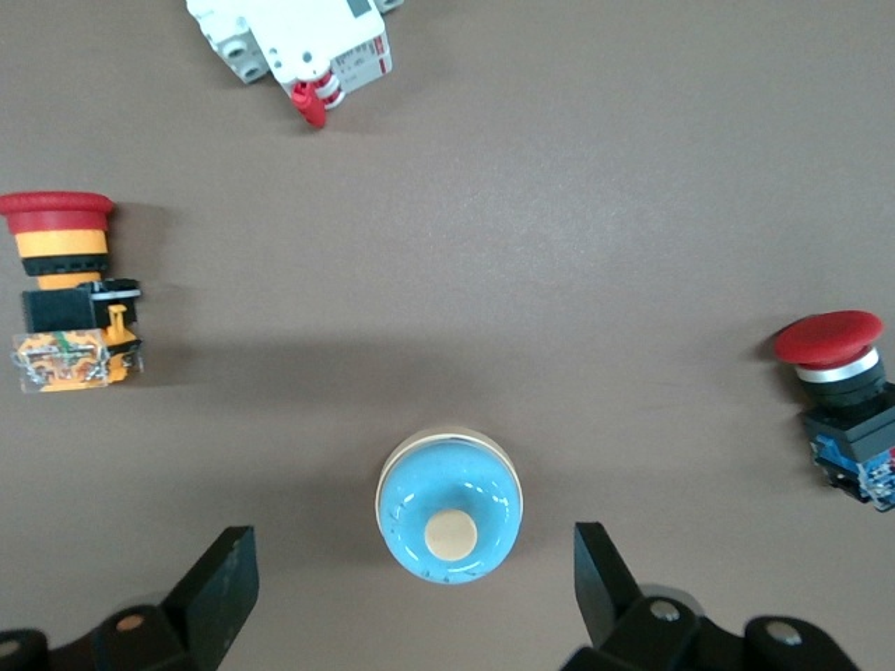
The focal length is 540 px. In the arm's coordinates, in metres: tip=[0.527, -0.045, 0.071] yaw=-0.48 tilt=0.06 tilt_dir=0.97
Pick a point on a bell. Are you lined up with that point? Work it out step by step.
Bell: pixel (450, 506)
Where the gripper would land: (420, 483)
Error right in the image ≈ 0.012 m
Error up in the image ≈ -0.007 m
Image right, in the arm's axes = (cos(yaw), sin(yaw)) = (cos(-0.48), sin(-0.48)) = (0.887, -0.462)
Image up, in the arm's axes = (-sin(yaw), cos(yaw)) = (0.462, 0.887)
Move = error right × image right + error up × image up = 0.012 × (0.887, -0.462) + (-0.007) × (0.462, 0.887) = (0.007, -0.012) m
Target = tip + move = (0.527, -0.045) + (0.007, -0.012) = (0.534, -0.057) m
Distance to move = √(0.007² + (-0.012)²) = 0.014 m
Lined up (within 0.02 m)? 0.014 < 0.02, so yes
